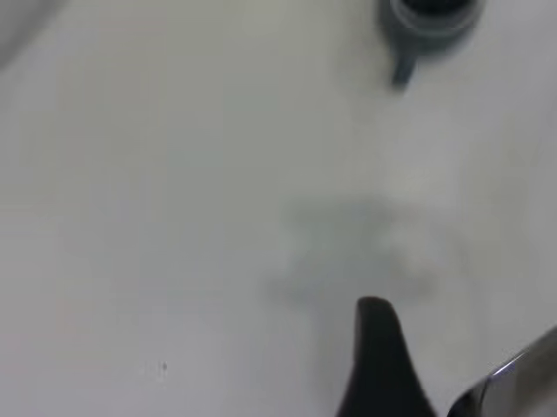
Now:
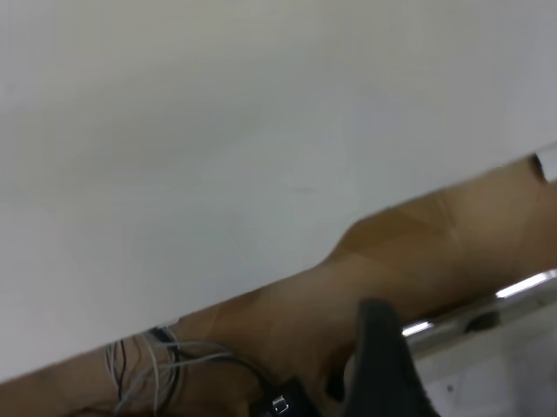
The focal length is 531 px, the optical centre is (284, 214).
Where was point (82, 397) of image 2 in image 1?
out of view
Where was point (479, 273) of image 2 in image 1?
out of view
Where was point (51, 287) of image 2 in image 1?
out of view
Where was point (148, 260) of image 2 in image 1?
out of view
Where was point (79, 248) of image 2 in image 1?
out of view
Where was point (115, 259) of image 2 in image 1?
out of view
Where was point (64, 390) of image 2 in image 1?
out of view
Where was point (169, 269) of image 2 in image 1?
out of view
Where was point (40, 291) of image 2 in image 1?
out of view
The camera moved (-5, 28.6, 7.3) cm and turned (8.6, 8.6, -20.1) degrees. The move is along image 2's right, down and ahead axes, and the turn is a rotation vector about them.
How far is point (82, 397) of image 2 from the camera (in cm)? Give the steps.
Match in image 1: out of view, so can't triangulate
Depth by eye ≈ 130.0 cm
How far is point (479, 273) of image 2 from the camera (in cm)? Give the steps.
Match in image 1: out of view, so can't triangulate
Depth by eye ≈ 131.8 cm
